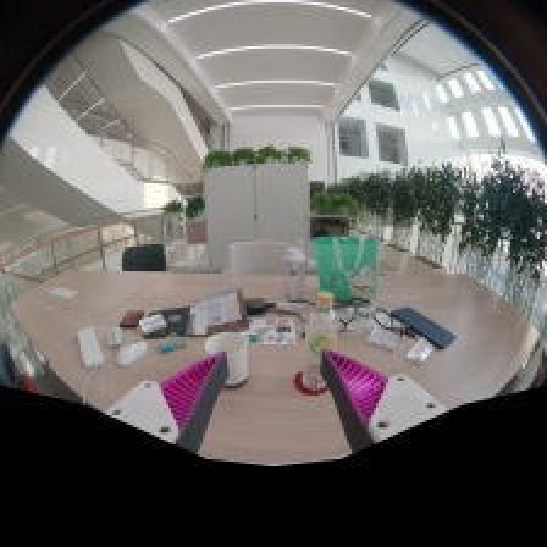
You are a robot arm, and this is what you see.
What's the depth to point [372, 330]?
roughly 60.7 cm
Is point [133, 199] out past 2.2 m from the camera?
yes
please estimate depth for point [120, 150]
roughly 345.4 cm
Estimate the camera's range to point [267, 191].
roughly 295.5 cm
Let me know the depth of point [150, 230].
roughly 455.7 cm
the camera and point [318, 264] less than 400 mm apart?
no
